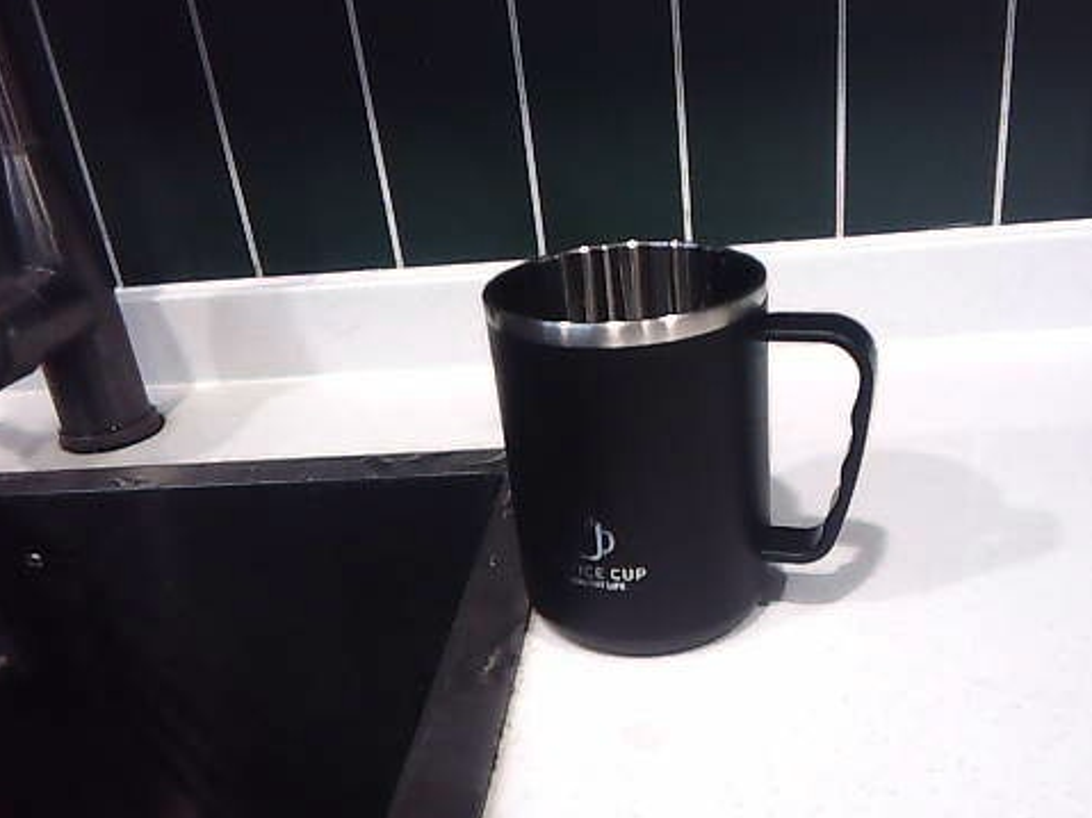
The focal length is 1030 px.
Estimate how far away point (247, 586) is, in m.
0.468
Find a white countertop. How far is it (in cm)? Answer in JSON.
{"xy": [1006, 693], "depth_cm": 29.3}
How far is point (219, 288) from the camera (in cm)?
55.8
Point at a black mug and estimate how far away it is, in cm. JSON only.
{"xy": [653, 447], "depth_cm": 28.7}
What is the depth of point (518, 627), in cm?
33.8
